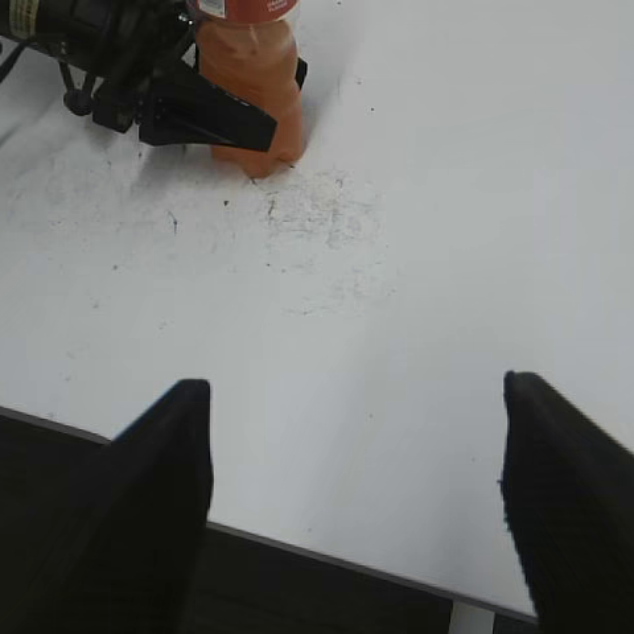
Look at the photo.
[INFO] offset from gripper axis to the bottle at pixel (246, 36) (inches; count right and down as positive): -2.0, -2.2
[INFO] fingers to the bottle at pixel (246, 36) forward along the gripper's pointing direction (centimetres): 24.4
